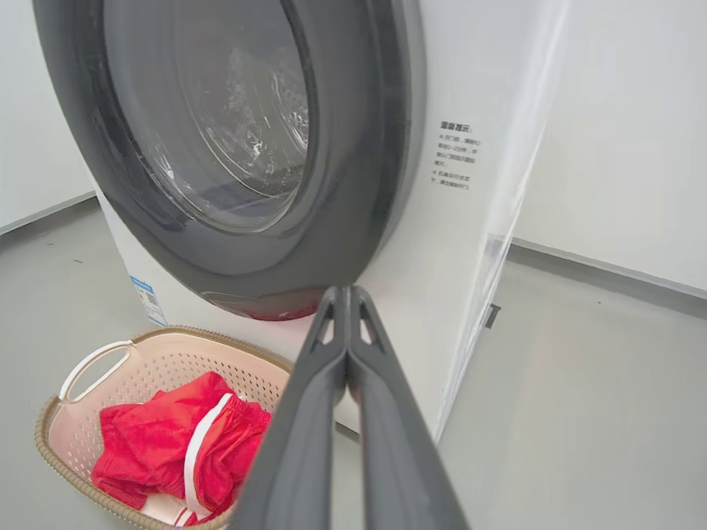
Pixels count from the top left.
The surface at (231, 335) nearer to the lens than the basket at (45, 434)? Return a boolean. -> False
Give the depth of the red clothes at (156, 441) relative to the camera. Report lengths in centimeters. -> Approx. 38.9 centimeters.
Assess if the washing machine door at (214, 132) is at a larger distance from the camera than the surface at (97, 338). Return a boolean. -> False
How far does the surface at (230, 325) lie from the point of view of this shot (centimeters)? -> Approx. 51.5 centimeters.
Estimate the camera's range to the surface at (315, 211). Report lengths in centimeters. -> Approx. 30.4 centimeters.
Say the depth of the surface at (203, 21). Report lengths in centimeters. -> Approx. 35.7 centimeters.
